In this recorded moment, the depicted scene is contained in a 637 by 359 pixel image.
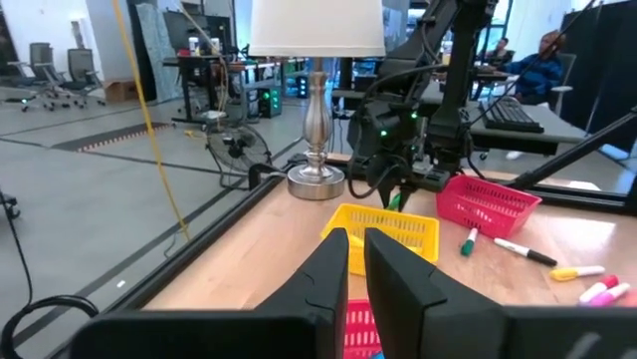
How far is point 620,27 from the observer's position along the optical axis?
3.066m

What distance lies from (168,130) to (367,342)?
441.6 cm

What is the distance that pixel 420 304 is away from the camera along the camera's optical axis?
59mm

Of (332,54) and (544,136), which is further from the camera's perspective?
(544,136)

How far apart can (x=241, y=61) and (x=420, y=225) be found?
4052 mm

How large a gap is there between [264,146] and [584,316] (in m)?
2.785

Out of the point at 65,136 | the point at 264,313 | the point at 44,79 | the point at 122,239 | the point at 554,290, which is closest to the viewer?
the point at 264,313

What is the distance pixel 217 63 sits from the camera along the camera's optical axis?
3.922m

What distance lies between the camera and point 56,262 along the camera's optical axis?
1.710 meters

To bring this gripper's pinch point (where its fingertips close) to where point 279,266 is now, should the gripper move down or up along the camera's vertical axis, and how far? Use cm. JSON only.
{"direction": "down", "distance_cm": 10.2}

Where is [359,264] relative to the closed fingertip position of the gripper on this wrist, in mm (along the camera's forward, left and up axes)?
(330, -43, -93)

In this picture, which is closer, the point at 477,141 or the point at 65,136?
the point at 477,141

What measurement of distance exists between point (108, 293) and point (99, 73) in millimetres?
4591

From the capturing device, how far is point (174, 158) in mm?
3254

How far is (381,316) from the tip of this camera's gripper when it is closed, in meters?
0.030

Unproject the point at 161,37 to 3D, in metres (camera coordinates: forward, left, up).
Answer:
(4.485, 2.237, 2.035)

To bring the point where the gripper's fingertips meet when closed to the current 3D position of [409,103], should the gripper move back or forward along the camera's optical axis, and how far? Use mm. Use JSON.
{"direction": "forward", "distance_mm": 367}

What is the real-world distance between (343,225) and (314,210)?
0.386 feet

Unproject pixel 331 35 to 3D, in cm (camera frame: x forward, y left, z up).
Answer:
(52.4, -1.8, 24.0)

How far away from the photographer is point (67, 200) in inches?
92.68

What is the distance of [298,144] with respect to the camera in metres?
3.384

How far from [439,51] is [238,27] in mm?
4098

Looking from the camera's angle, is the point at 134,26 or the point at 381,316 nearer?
the point at 381,316

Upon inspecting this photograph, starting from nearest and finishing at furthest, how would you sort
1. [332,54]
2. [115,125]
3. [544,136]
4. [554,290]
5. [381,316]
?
[381,316] < [554,290] < [332,54] < [544,136] < [115,125]

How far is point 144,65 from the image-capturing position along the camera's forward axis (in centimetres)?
474.6

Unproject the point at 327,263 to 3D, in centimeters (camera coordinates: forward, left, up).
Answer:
(7.8, -0.2, -1.9)

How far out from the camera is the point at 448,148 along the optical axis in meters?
0.680
